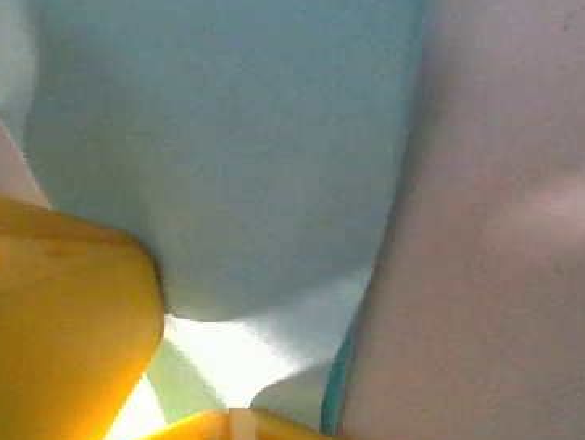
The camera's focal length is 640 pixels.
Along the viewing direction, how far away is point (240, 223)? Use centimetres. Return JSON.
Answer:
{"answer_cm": 8.4}
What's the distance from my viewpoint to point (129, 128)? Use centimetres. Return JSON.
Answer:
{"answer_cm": 8.9}
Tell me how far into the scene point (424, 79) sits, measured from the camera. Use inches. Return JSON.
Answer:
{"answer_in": 2.7}
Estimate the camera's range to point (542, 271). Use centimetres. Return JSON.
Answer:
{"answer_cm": 6.9}
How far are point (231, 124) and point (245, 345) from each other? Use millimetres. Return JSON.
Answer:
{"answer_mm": 31}
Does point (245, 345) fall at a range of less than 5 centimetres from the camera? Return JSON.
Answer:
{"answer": false}
